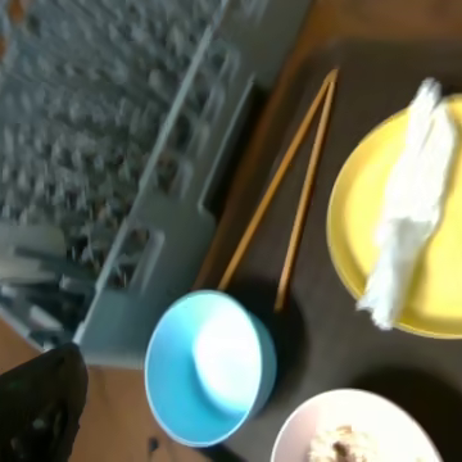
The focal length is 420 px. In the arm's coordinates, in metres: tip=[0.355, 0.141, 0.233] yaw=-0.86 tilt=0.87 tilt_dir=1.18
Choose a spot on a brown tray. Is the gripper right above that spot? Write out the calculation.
Brown tray: pixel (434, 374)
Where the gripper would land: (445, 372)
Gap right in the picture ≈ -0.007 m
Gap up in the picture ≈ -0.001 m
Picture right, in the arm's axes = (cos(yaw), sin(yaw)) = (cos(-0.86), sin(-0.86)) = (0.652, -0.758)
Picture up, in the arm's axes = (-sin(yaw), cos(yaw)) = (0.758, 0.652)
Move = gap right × picture right + gap up × picture up = -0.007 × (0.652, -0.758) + (-0.001) × (0.758, 0.652) = (-0.005, 0.005) m
Goal = tip + move = (0.355, 0.141) + (-0.005, 0.005) = (0.350, 0.146) m
Length of the move = √((-0.005)² + 0.005²) = 0.007 m
Lined up (within 0.02 m)? 0.007 < 0.02, so yes
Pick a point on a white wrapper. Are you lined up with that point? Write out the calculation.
White wrapper: pixel (416, 181)
Where the gripper would land: (445, 372)
Gap right in the picture ≈ -0.004 m
Gap up in the picture ≈ 0.144 m
Picture right, in the arm's axes = (cos(yaw), sin(yaw)) = (cos(-0.86), sin(-0.86)) = (0.652, -0.758)
Picture up, in the arm's axes = (-sin(yaw), cos(yaw)) = (0.758, 0.652)
Move = gap right × picture right + gap up × picture up = -0.004 × (0.652, -0.758) + 0.144 × (0.758, 0.652) = (0.107, 0.097) m
Goal = tip + move = (0.355, 0.141) + (0.107, 0.097) = (0.462, 0.238) m
Length of the move = √(0.107² + 0.097²) = 0.144 m
Lined up (within 0.02 m)? 0.144 ≥ 0.02, so no
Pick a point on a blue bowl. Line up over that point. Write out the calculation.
Blue bowl: pixel (211, 352)
Where the gripper would land: (445, 372)
Gap right in the picture ≈ -0.204 m
Gap up in the picture ≈ 0.016 m
Picture right, in the arm's axes = (cos(yaw), sin(yaw)) = (cos(-0.86), sin(-0.86)) = (0.652, -0.758)
Picture up, in the arm's axes = (-sin(yaw), cos(yaw)) = (0.758, 0.652)
Move = gap right × picture right + gap up × picture up = -0.204 × (0.652, -0.758) + 0.016 × (0.758, 0.652) = (-0.121, 0.165) m
Goal = tip + move = (0.355, 0.141) + (-0.121, 0.165) = (0.234, 0.306) m
Length of the move = √((-0.121)² + 0.165²) = 0.205 m
Lined up already (within 0.02 m)? 0.205 ≥ 0.02, so no
